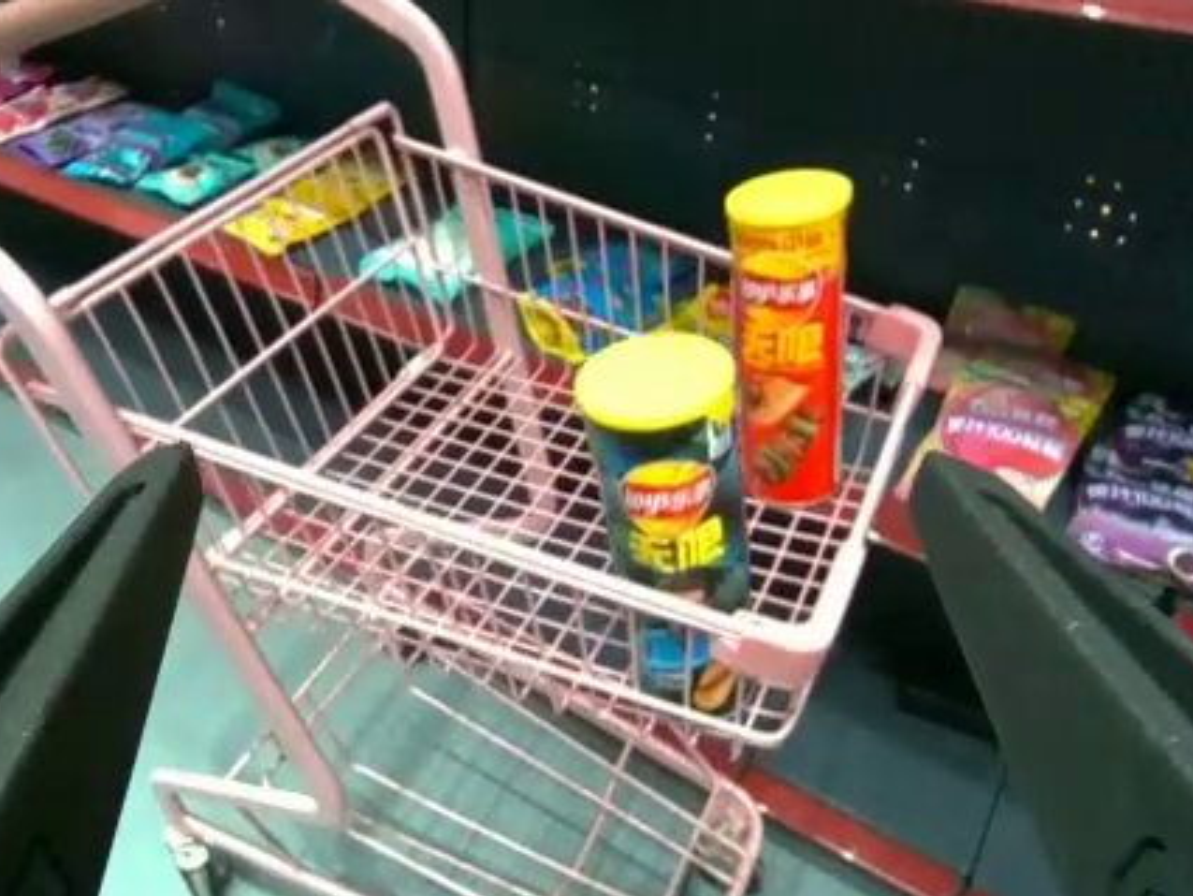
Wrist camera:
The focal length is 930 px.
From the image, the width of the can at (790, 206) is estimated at 6.1 centimeters.
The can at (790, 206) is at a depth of 50.5 centimeters.
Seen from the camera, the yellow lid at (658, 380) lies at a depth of 39.2 centimeters.
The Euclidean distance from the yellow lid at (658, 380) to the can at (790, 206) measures 18.4 centimeters.
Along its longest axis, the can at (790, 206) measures 20.6 centimeters.
